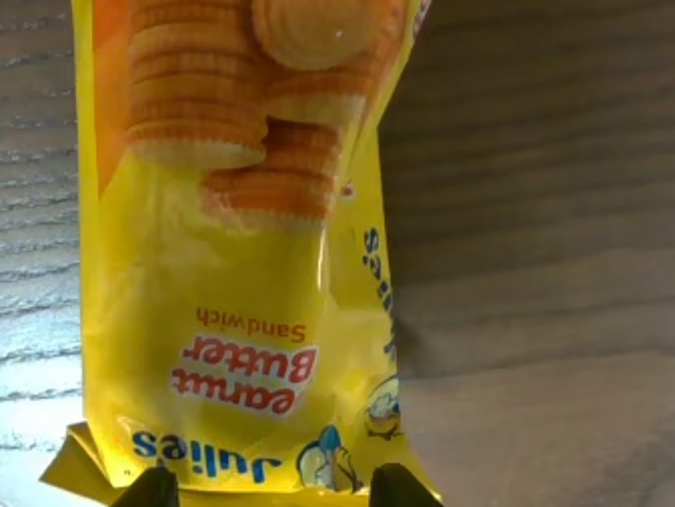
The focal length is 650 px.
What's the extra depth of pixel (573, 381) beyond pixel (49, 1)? 1.2 inches
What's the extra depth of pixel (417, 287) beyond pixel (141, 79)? 1.7 inches
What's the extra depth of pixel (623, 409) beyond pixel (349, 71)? 2.1 inches
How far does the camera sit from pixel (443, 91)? 4.6 inches
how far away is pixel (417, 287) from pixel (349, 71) 2.1 inches
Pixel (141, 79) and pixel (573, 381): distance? 4.0 inches
